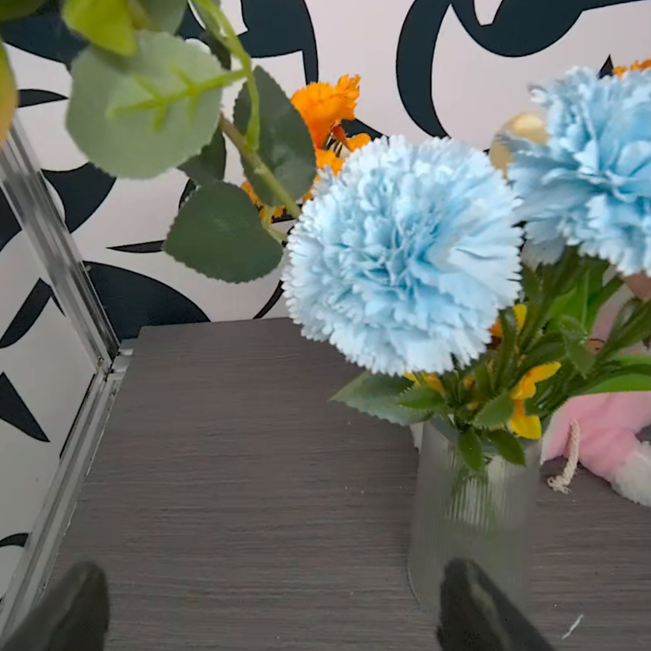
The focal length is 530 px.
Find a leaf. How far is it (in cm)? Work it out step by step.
Position in the image: (219, 239)
Edges: (208, 275), (249, 199)
Span in the image = √((249 − 208)² + (275 − 199)²) = 86 px
Real span ≈ 2.3 cm
Depth = focal length × real span / span in the image = 530 × 2.3 / 86 = 14.2 cm
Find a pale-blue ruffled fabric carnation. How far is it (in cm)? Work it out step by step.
Position in the image: (403, 265)
Edges: (396, 373), (407, 139)
Span in the image = √((407 − 396)² + (373 − 139)²) = 234 px
Real span ≈ 6.7 cm
Depth = focal length × real span / span in the image = 530 × 6.7 / 234 = 15.2 cm
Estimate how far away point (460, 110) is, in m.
0.52
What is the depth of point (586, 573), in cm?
39.7
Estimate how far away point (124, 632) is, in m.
0.42
